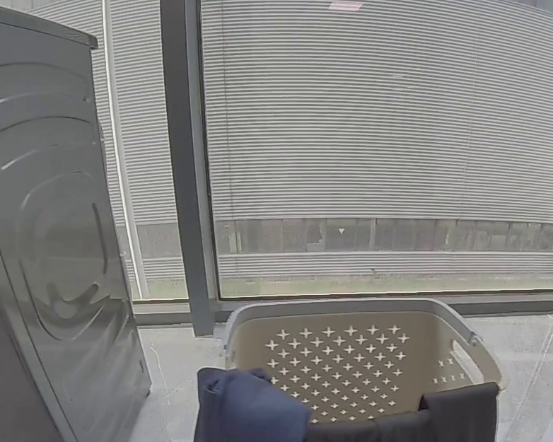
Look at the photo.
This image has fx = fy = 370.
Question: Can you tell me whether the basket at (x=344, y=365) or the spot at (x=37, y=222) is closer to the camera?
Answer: Pretty sure it's the spot at (x=37, y=222).

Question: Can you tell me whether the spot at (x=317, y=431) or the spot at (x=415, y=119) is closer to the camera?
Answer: Pretty sure it's the spot at (x=317, y=431).

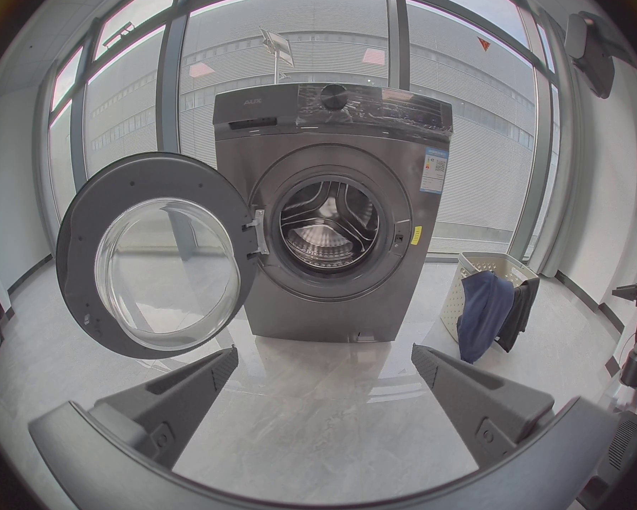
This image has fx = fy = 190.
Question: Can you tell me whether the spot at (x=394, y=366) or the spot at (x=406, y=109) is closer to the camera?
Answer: Pretty sure it's the spot at (x=406, y=109).

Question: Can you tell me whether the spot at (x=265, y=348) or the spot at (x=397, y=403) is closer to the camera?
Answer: Pretty sure it's the spot at (x=397, y=403).

